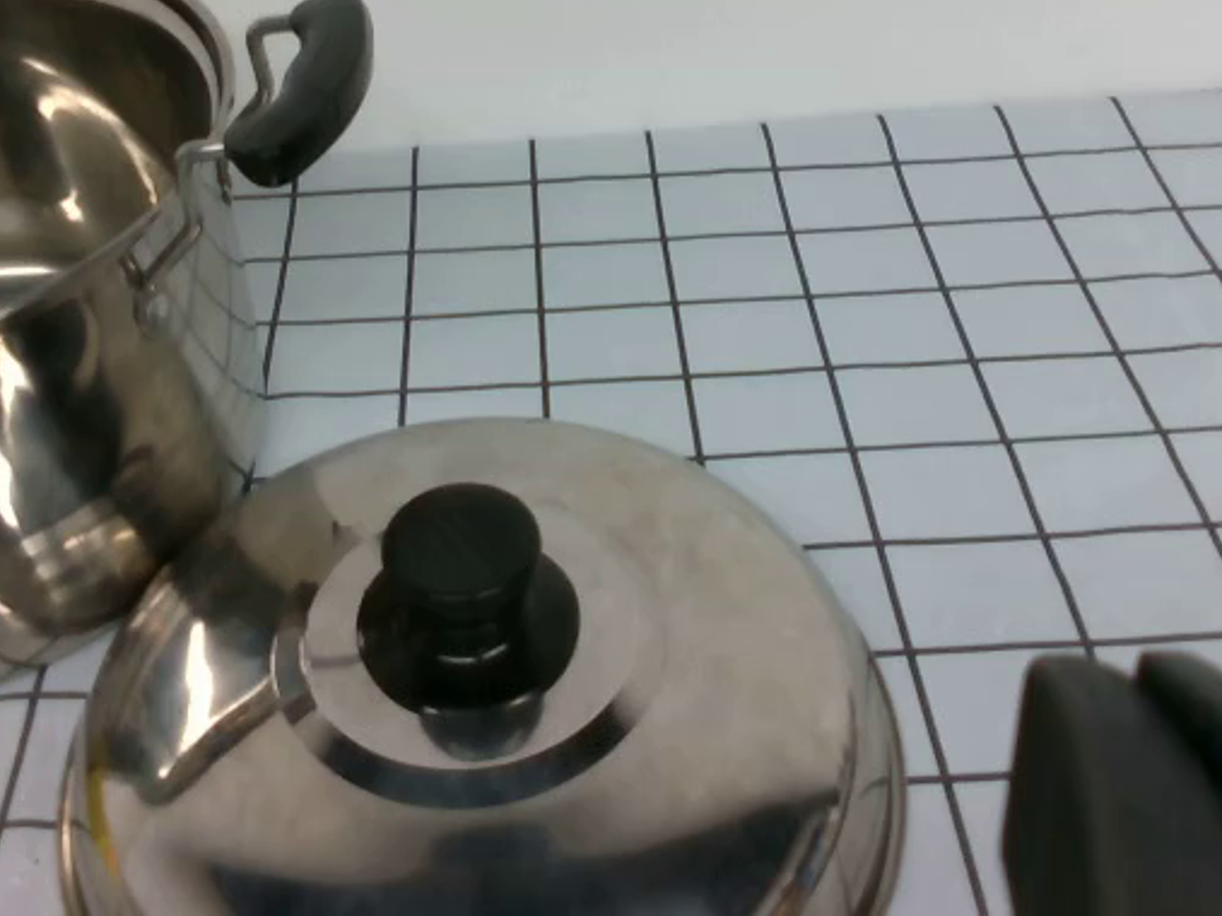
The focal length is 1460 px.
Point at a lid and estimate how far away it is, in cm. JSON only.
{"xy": [497, 700], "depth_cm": 34.1}
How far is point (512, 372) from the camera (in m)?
0.506
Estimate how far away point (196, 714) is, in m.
0.362
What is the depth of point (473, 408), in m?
0.493
